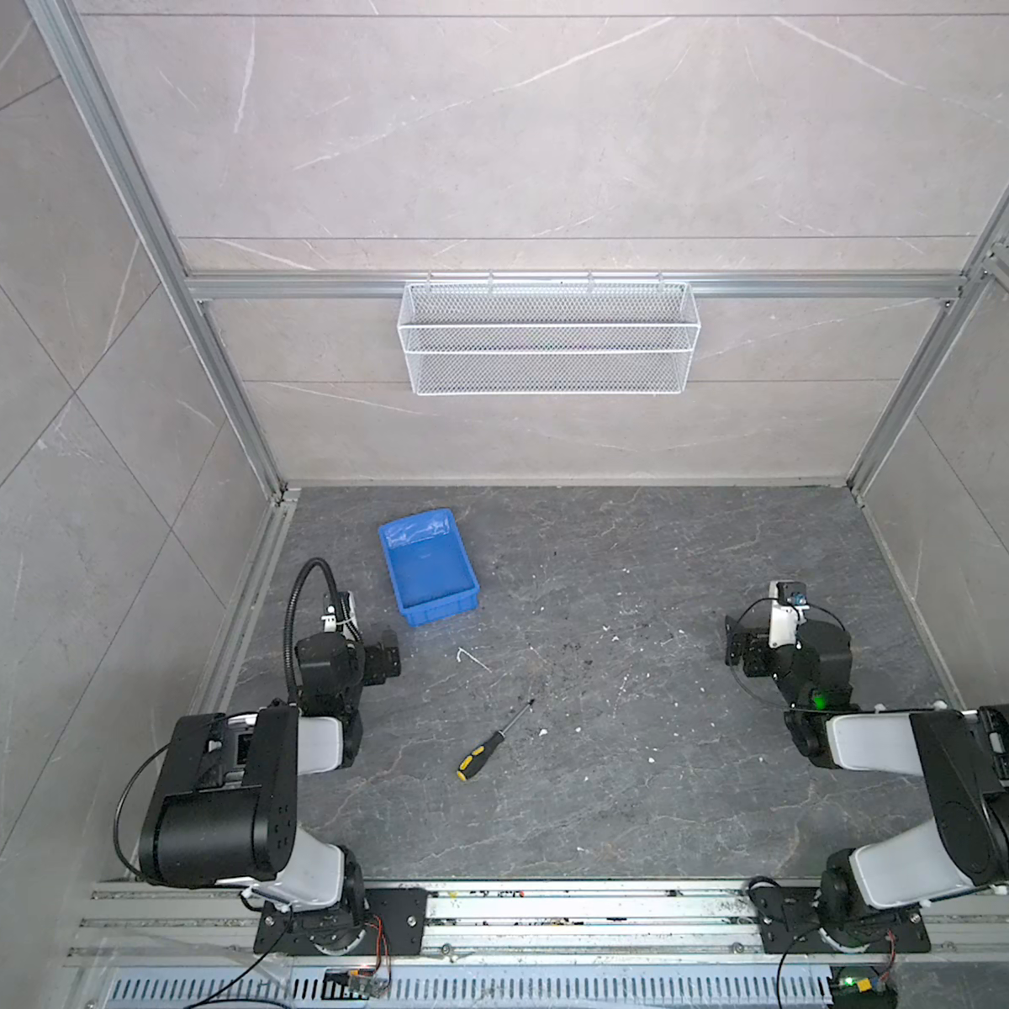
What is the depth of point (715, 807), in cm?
84.1
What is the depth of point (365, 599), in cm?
106.3
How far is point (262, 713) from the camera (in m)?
0.506
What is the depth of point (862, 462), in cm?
123.3
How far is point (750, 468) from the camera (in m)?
1.261
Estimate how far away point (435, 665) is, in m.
0.977
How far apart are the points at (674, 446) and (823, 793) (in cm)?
65.9
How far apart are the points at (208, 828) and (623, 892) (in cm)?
54.1
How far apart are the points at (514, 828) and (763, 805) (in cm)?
34.5
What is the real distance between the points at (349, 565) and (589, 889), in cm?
65.8
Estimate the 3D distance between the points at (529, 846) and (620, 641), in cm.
34.2
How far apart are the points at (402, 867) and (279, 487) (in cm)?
78.7
